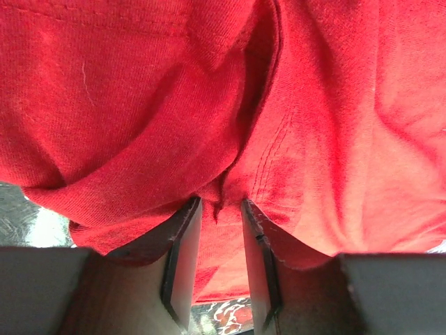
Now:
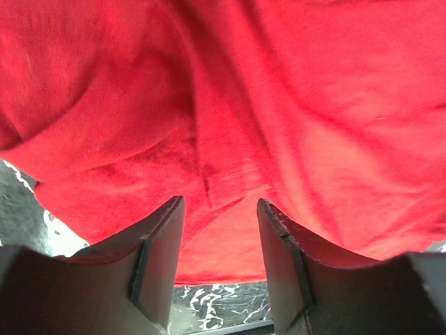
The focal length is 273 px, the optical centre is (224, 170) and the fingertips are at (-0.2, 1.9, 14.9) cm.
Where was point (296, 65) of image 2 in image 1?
[392, 76]
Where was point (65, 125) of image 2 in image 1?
[115, 168]
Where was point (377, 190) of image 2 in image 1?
[414, 198]
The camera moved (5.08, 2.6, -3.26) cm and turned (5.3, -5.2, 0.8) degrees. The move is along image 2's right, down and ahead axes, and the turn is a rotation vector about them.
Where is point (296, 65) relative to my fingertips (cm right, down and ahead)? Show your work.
Same point in image 1: (392, 76)
Lens distortion: small
With the camera's turn undone = (392, 76) rotated by (-5.3, 5.2, -0.8) degrees = (422, 96)
Disparity in x = 422 - 296 = 126 px
Pixels from centre = 422 - 224 = 198 px
Depth = (focal length * move right - pixels from centre * move ahead) / disparity = (273 * 5.08 - 198 * (-3.26)) / 126 = (1386.84 - (-645.48)) / 126 = 2032.32 / 126 = 16.1 cm
Right of the camera = (x - centre x) * depth / focal length = (296 - 224) * 16.1 / 273 = 4.2 cm
Down from the camera = (y - centre y) * depth / focal length = (65 - 170) * 16.1 / 273 = -6.2 cm
Offset = (right, down, depth) - fingertips = (4.2, -6.2, 16.1) - (-0.2, 1.9, 14.9) = (4.4, -8.1, 1.2) cm
Between the fingers? no
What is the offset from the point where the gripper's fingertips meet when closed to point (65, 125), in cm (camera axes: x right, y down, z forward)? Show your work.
Same point in image 1: (115, 168)
Lens distortion: small
With the camera's turn undone = (115, 168) rotated by (-5.3, 5.2, -0.8) degrees = (143, 194)
Disparity in x = 143 - 65 = 78 px
Pixels from centre = 143 - 224 = -81 px
Depth = (focal length * move right - pixels from centre * move ahead) / disparity = (273 * 5.08 - (-81) * (-3.26)) / 78 = (1386.84 - 264.06) / 78 = 1122.78 / 78 = 14.4 cm
Right of the camera = (x - centre x) * depth / focal length = (65 - 224) * 14.4 / 273 = -8.4 cm
Down from the camera = (y - centre y) * depth / focal length = (125 - 170) * 14.4 / 273 = -2.4 cm
Offset = (right, down, depth) - fingertips = (-8.4, -2.4, 14.4) - (-0.2, 1.9, 14.9) = (-8.2, -4.3, -0.5) cm
Between the fingers? no
